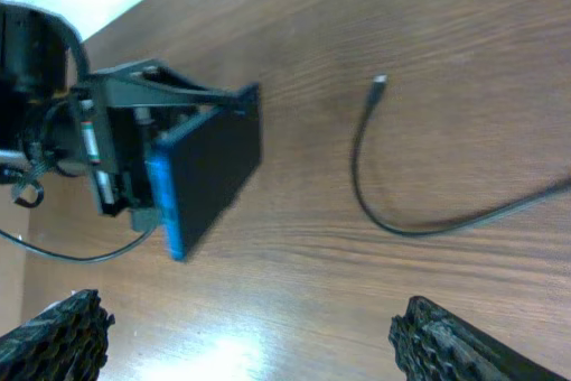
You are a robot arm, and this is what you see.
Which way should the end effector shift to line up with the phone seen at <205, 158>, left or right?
left
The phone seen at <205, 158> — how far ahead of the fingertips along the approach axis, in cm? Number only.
14
